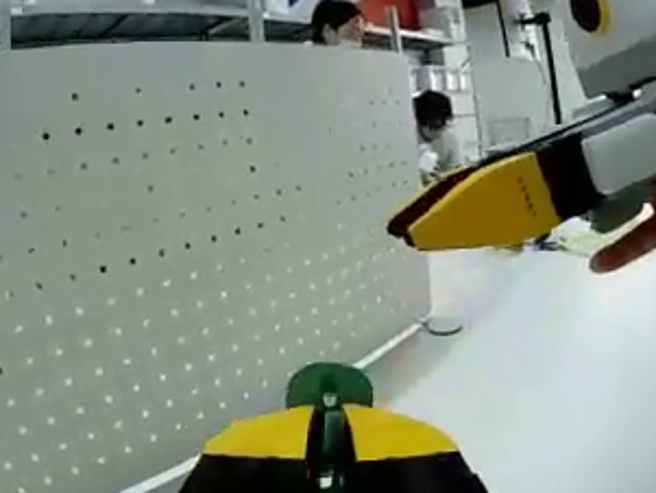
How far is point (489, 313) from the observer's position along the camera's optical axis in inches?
25.05

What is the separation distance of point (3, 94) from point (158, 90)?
0.12 meters

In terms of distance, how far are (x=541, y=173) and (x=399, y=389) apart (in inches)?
15.33

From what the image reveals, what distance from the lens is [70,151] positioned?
0.942 ft

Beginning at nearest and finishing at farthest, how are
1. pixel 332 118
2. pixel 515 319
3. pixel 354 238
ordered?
1. pixel 332 118
2. pixel 354 238
3. pixel 515 319

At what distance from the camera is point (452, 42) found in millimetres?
4377

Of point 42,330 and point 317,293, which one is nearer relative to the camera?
point 42,330

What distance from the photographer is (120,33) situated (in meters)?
2.37

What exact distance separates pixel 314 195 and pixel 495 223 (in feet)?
1.05

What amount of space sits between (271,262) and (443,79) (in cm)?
430.7

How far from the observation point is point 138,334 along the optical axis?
341 millimetres

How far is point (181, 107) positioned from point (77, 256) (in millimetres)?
145

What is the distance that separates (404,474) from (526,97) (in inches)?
222.76

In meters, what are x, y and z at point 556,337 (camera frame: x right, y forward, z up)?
(0.287, 0.525, -0.121)

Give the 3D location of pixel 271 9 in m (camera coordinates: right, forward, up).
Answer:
(-0.370, 2.707, 1.533)

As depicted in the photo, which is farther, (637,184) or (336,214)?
(336,214)

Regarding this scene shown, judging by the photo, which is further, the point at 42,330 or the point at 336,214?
the point at 336,214

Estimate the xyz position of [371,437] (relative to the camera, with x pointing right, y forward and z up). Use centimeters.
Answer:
(0.9, 9.2, -4.1)

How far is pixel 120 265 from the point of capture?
0.33m

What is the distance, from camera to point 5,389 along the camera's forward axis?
0.861 ft

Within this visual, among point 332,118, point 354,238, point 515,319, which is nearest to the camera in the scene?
point 332,118

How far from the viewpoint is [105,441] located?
1.059 feet

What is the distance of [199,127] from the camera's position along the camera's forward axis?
0.36 m
